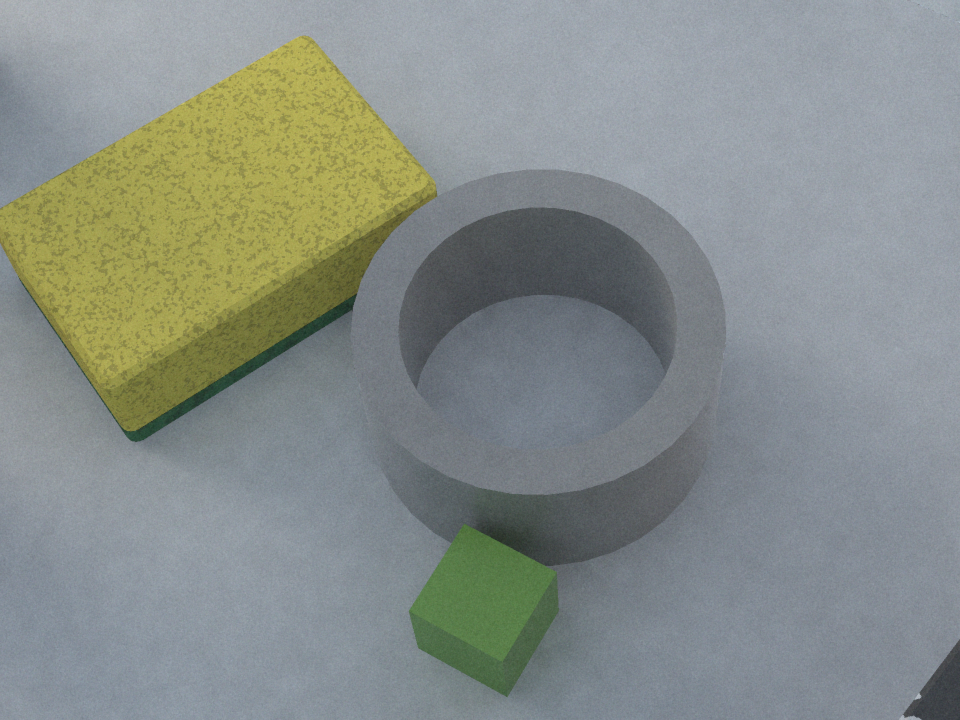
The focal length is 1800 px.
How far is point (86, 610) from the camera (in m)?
0.508
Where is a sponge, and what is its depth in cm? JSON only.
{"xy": [214, 234], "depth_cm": 52.3}
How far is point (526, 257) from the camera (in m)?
0.530
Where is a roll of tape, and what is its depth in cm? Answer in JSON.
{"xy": [531, 256], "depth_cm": 53.0}
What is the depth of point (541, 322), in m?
0.545
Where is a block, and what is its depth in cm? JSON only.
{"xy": [485, 609], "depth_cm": 47.1}
